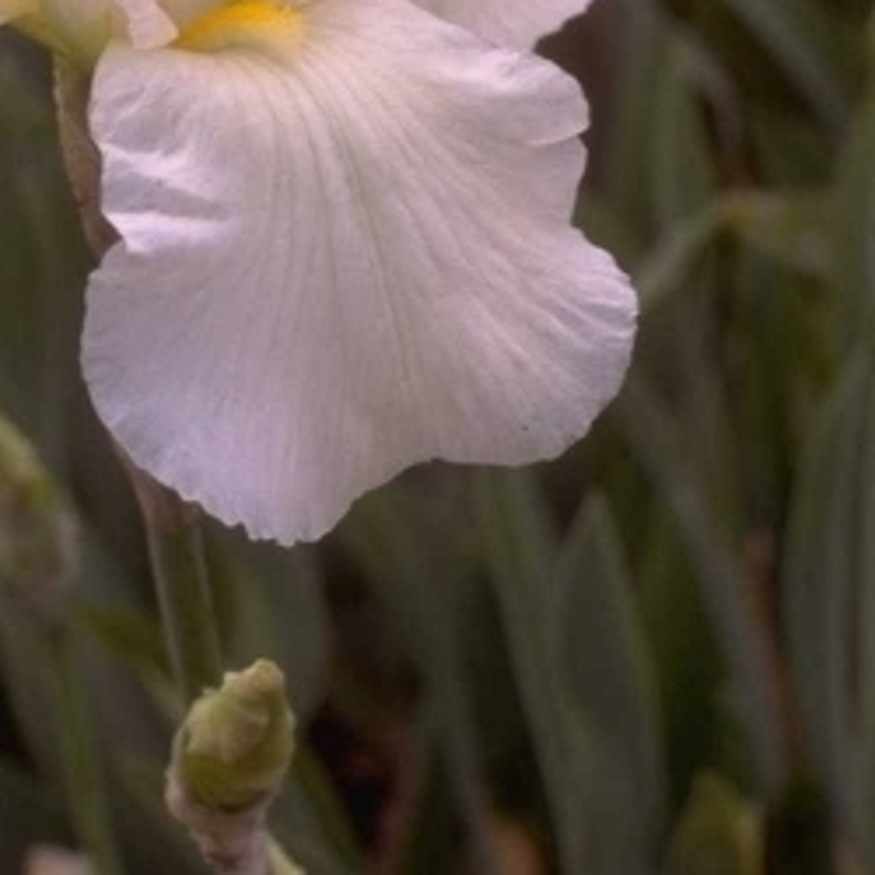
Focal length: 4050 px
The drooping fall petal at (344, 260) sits forty-eight centimetres from the camera.
